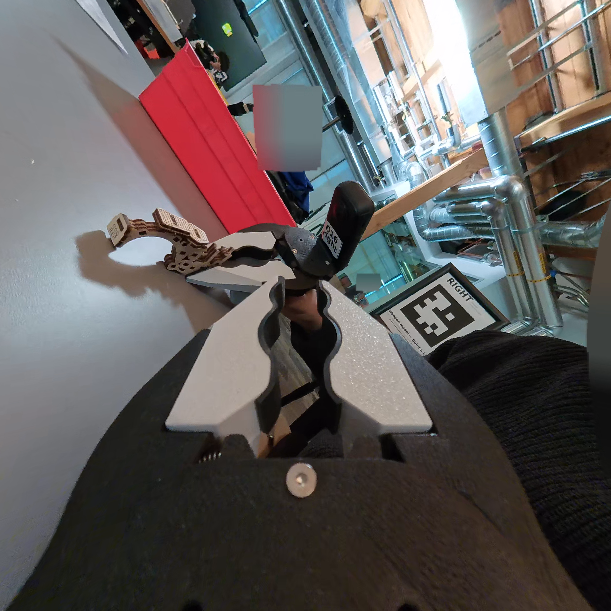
Which is nearer to the camera, would you say: the model at pixel (172, 236) or pixel (542, 139)?
A) the model at pixel (172, 236)
B) pixel (542, 139)
A

What's the difference between how far pixel (167, 24) is and how far pixel (53, 229) is from the camera?
A) 1423 mm
B) 2085 mm
B

hey which is further back, pixel (175, 268) or pixel (60, 194)
A) pixel (60, 194)
B) pixel (175, 268)
B

How far does the camera sit from pixel (546, 149)?
A) 1303 mm
B) 2609 mm
B

